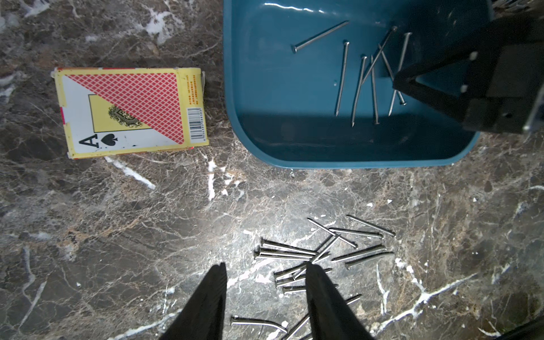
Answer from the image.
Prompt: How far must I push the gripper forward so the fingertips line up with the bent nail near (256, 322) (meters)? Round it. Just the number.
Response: 0.06

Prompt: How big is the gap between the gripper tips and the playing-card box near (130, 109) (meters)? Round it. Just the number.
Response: 0.16

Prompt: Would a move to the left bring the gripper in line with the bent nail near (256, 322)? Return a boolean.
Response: True

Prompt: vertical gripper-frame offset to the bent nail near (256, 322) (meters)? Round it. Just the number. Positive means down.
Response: 0.16

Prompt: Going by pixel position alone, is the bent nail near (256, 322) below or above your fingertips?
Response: Below

